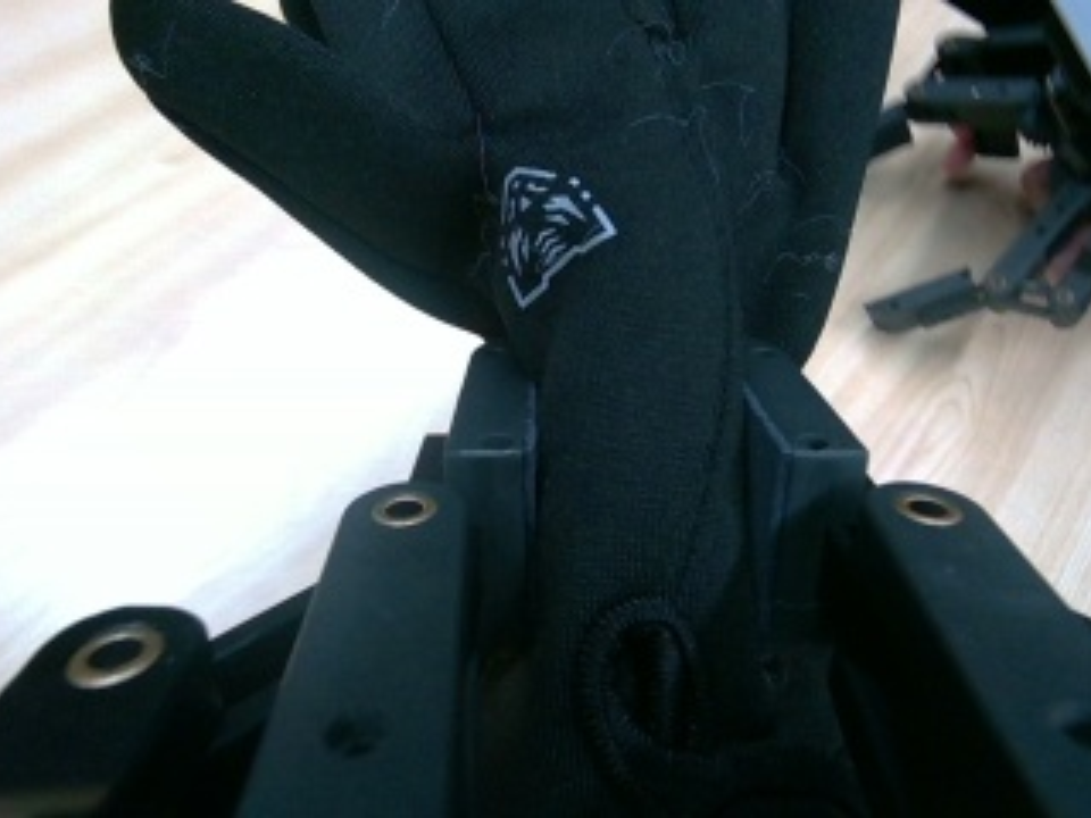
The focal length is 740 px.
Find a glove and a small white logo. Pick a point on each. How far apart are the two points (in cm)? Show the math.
Glove: pixel (574, 165), depth ≈ 9.5 cm
Small white logo: pixel (554, 219), depth ≈ 9.5 cm
Difference in the image plane ≈ 0.8 cm
Depth difference = 9.5 − 9.5 = 0.0 cm
Total distance = √(difference in the image plane² + depth difference²) = √(0.8² + 0.0²) = 0.8 cm
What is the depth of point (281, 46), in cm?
9.9
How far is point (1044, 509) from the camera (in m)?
0.294
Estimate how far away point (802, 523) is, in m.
0.084
